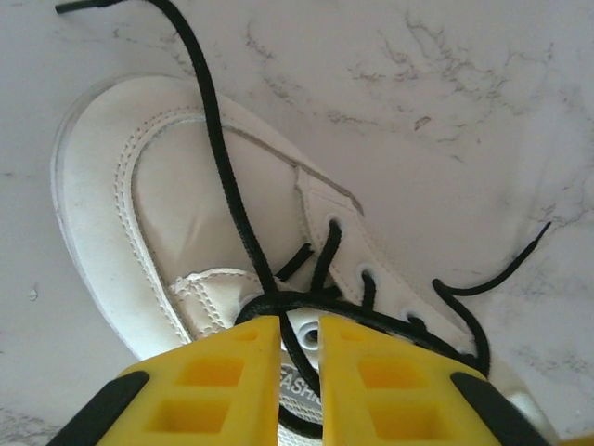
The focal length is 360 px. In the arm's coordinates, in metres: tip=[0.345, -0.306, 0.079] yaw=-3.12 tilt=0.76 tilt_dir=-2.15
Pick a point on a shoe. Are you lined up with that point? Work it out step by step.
Shoe: at (200, 225)
Spot straight below the gripper: (292, 332)
Gap right in the image ≈ -0.022 m
Gap up in the image ≈ 0.028 m
Image right, in the arm's axes = (cos(yaw), sin(yaw)) = (cos(-3.12), sin(-3.12)) = (-1.000, -0.022)
Image up, in the arm's axes = (-sin(yaw), cos(yaw)) = (0.022, -1.000)
Move = gap right · image right + gap up · image up = -0.022 · (-1.000, -0.022) + 0.028 · (0.022, -1.000) = (0.023, -0.028) m
Goal = tip + move = (0.345, -0.306) + (0.023, -0.028) = (0.368, -0.334) m
Length of the move = √(0.023² + (-0.028)²) = 0.036 m
Lined up (within 0.02 m)? 0.036 ≥ 0.02, so no
